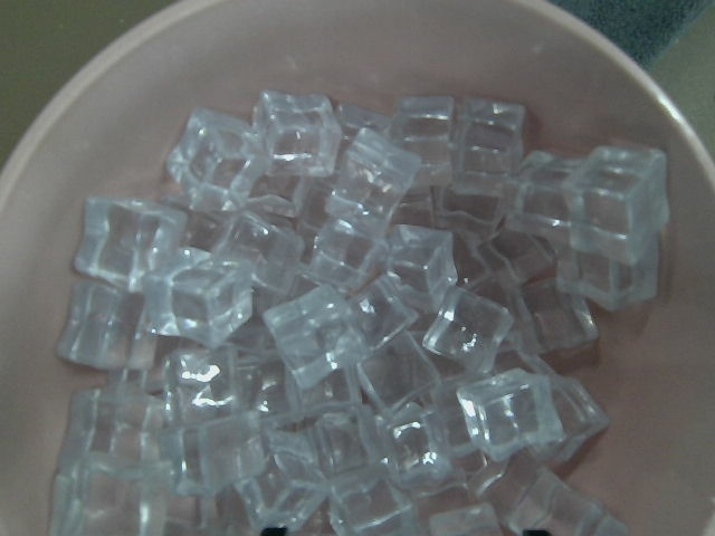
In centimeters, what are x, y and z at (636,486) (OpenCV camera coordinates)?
(8.6, 6.8, 15.9)

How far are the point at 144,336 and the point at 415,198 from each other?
10.2 centimetres

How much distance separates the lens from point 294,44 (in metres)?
0.153

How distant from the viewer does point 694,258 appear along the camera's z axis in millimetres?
149

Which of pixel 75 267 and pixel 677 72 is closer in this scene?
pixel 75 267

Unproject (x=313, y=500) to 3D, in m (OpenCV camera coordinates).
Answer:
(-0.014, 0.074, 0.162)

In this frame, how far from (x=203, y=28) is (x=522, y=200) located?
0.111 metres

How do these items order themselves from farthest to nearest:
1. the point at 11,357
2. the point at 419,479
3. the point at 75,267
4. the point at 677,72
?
1. the point at 677,72
2. the point at 419,479
3. the point at 75,267
4. the point at 11,357

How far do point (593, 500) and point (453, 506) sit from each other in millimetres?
45

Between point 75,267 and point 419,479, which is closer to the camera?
point 75,267

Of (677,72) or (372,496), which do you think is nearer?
(372,496)

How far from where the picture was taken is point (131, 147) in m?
0.150

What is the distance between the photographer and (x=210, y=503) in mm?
152

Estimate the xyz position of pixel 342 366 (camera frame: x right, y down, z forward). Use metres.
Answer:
(-0.006, 0.035, 0.178)

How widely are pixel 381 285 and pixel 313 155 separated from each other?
0.167 ft

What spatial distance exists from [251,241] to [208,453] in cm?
6.7

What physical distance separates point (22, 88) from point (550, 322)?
0.231 meters

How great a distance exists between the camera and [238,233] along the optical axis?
17.1 centimetres

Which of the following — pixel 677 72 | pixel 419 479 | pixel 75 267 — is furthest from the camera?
pixel 677 72

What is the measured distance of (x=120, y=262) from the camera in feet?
0.509

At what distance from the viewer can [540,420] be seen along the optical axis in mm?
165

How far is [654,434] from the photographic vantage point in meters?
0.160

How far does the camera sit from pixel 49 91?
8.47 inches
